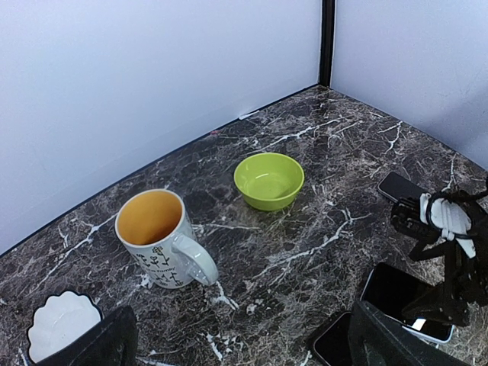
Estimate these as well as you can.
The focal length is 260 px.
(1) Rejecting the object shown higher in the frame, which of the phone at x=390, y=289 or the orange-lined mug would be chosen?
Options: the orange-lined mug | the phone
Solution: the phone
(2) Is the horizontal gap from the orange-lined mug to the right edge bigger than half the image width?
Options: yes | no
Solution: yes
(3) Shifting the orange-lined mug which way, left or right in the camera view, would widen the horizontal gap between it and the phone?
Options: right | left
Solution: left
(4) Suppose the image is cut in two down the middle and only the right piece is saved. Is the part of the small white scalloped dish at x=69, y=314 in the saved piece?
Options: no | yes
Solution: no
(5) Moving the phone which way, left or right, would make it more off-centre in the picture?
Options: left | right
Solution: right
